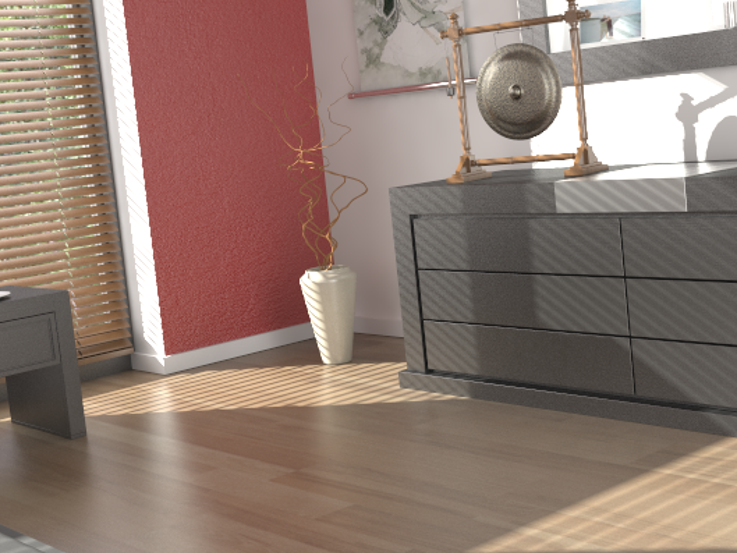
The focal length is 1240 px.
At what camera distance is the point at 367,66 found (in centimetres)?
448

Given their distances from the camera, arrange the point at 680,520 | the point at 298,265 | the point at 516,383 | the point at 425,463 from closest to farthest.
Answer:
the point at 680,520 → the point at 425,463 → the point at 516,383 → the point at 298,265

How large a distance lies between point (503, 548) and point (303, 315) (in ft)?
8.20

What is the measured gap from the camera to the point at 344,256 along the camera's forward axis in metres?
4.79

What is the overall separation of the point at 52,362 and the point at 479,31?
5.07ft

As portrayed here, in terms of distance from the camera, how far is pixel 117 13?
167 inches

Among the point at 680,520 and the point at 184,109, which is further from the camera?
the point at 184,109

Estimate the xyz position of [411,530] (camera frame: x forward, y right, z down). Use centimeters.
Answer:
(249, 9, 50)

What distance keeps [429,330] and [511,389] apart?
14.1 inches

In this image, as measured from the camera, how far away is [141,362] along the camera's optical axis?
176 inches

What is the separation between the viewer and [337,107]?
4678 mm

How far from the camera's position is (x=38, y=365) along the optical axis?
347 cm

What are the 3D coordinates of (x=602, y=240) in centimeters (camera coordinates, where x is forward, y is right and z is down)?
(310, 59, -9)

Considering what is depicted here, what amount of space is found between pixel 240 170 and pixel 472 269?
1.37m

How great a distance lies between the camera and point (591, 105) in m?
3.76

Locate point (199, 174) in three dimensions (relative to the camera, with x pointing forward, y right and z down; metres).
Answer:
(4.43, -0.61, -0.37)

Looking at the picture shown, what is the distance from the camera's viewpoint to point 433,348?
3647 mm

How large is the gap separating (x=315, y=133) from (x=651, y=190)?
2.04 m

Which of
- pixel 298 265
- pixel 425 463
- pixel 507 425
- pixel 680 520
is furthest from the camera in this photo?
pixel 298 265

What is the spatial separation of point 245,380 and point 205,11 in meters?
1.35

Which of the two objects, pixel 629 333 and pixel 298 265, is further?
pixel 298 265

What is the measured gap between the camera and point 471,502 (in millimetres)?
2621

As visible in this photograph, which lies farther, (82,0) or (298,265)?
(298,265)
